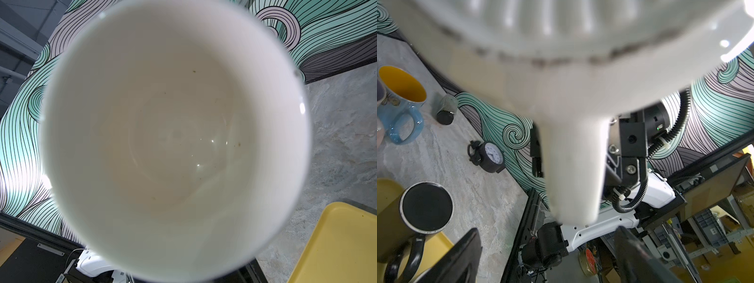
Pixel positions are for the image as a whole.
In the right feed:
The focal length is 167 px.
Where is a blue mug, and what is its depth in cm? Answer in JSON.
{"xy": [403, 102], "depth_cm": 30.6}
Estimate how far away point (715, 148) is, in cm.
65.3
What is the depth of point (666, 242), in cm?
70.0
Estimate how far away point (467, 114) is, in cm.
71.8
